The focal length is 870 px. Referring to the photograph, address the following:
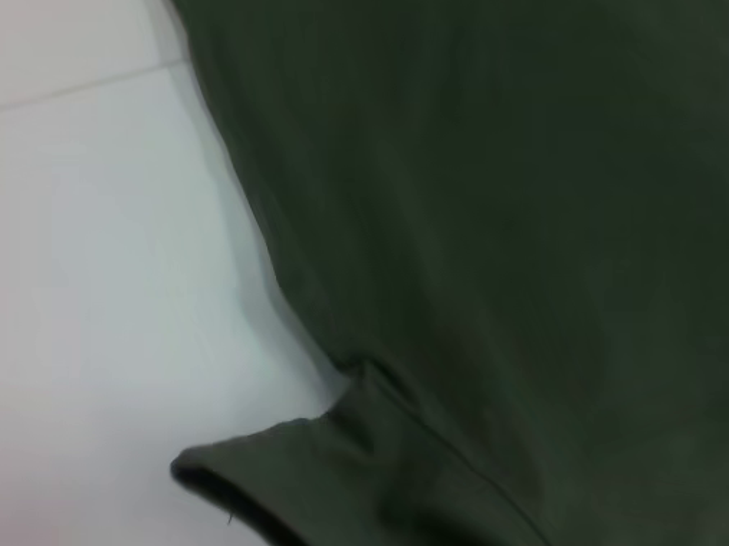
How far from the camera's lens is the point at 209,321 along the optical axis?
12.28 inches

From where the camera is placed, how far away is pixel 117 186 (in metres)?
0.325

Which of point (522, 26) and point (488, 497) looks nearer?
point (488, 497)

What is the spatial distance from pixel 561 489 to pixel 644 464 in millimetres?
34

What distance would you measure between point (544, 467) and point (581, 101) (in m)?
0.156

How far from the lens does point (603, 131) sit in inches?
14.39

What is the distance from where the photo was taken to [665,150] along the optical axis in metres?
0.366

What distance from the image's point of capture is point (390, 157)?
34.5cm

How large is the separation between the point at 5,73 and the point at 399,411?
199 mm

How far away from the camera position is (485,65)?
0.373 meters

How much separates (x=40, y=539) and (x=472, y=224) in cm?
18.7

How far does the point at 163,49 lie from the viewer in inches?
13.82

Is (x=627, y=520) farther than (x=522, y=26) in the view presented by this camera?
No

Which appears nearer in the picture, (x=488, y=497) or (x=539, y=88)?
(x=488, y=497)

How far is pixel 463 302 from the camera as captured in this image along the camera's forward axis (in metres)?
0.321

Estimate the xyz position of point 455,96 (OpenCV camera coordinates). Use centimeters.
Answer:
(3.7, -7.3, 36.4)

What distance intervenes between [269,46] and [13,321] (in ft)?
0.491

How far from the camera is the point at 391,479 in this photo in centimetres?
29.3

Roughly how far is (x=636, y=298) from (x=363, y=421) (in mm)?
116

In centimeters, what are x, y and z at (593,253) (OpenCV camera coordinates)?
(8.7, -0.7, 34.1)

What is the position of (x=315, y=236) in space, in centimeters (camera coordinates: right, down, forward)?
(-1.8, -1.4, 32.2)
